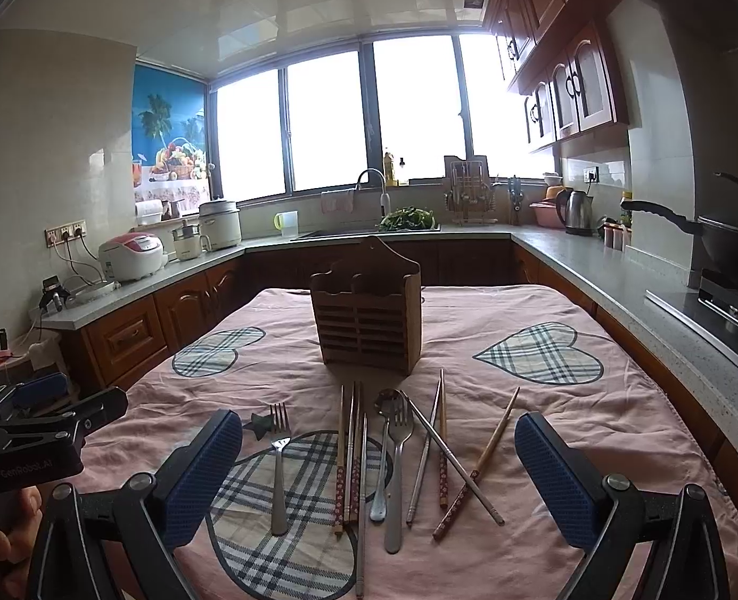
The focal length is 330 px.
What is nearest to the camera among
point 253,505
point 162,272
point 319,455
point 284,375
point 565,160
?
point 253,505

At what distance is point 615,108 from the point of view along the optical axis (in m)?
0.698

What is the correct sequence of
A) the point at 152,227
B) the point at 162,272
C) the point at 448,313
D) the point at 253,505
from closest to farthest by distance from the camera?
the point at 253,505 < the point at 448,313 < the point at 162,272 < the point at 152,227

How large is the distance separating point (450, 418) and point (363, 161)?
2.221 meters

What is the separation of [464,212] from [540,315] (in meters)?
1.370

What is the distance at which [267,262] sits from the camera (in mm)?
1777

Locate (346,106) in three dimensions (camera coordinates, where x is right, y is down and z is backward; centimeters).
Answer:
(-17.0, -144.2, -213.5)

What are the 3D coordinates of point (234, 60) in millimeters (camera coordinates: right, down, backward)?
(-1097, -1963, -1977)

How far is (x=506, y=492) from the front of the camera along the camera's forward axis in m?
0.233

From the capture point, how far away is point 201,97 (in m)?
2.127

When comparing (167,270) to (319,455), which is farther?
(167,270)

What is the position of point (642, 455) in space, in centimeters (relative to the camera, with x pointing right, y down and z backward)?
(26.8, 14.7, -20.8)

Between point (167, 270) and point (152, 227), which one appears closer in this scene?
point (167, 270)

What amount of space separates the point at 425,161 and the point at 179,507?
2361 mm

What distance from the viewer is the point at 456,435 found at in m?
0.314

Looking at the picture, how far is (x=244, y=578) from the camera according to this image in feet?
0.545

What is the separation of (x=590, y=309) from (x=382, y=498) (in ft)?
2.097

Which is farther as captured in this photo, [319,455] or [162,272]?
[162,272]

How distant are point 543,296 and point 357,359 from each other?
1.586 feet

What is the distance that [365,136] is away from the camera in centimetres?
216.5

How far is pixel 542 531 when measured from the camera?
179 millimetres

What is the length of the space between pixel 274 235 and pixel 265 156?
712 millimetres

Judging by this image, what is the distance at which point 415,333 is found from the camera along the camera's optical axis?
1.518 feet
